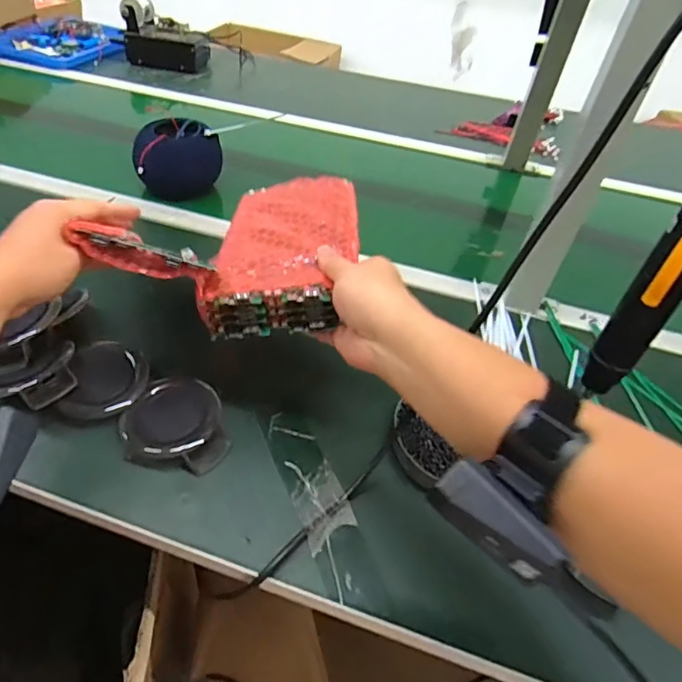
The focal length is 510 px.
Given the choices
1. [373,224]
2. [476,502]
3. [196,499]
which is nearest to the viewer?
[476,502]

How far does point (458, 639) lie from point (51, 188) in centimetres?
75.1

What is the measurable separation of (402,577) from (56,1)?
1.66 metres

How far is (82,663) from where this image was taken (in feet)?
2.64

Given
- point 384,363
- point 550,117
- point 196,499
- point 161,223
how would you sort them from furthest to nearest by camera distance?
point 550,117 → point 161,223 → point 196,499 → point 384,363

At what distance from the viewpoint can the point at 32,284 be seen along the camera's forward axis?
36.6cm

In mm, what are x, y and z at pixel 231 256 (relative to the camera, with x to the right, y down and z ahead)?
(-105, -81, 477)

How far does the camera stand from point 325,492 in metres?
0.46

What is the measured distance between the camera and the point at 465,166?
41.03 inches

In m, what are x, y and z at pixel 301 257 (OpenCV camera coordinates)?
(-0.036, -0.076, 0.458)

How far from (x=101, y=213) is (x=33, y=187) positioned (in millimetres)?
409

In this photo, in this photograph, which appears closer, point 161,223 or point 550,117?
point 161,223

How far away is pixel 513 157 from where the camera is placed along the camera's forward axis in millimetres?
1008

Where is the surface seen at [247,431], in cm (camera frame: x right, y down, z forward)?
(-8.9, 8.2, 48.9)

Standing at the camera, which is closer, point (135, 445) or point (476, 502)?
point (476, 502)

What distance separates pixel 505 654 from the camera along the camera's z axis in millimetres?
404

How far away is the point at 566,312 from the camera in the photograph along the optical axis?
2.276ft

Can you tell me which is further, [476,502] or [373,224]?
[373,224]

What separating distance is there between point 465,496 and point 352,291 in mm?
159

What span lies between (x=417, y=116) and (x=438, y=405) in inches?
47.97

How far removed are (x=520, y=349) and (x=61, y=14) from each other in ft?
4.98

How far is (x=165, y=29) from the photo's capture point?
1168 mm

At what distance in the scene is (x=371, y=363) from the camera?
386 mm
